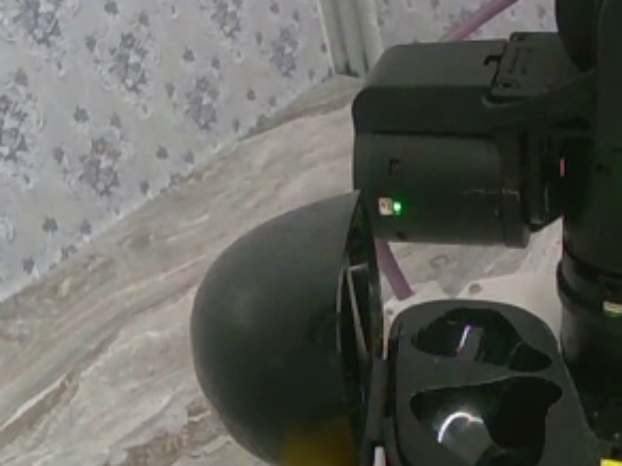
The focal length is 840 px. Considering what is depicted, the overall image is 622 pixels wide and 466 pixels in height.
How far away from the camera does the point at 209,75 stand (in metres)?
0.773

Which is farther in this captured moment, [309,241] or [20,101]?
[20,101]

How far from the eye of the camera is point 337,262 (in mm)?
78

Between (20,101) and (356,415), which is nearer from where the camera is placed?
(356,415)

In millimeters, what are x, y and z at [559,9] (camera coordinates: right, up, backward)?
(69, 63, -227)

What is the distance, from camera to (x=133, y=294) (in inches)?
23.88

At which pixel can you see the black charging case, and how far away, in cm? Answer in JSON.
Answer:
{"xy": [480, 420], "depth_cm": 8.5}

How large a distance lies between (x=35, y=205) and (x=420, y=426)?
2.060 ft

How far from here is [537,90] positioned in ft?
0.829

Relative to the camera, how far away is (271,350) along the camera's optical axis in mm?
73

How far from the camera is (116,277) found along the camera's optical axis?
63.0 centimetres

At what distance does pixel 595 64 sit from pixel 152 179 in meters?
0.558

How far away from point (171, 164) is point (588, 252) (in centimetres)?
53.1

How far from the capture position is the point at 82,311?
1.977ft

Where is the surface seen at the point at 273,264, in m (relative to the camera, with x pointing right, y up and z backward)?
(-0.003, -0.003, -0.080)

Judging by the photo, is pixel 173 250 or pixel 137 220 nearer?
pixel 173 250

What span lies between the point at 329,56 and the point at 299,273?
0.835m

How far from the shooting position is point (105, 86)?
0.694 m
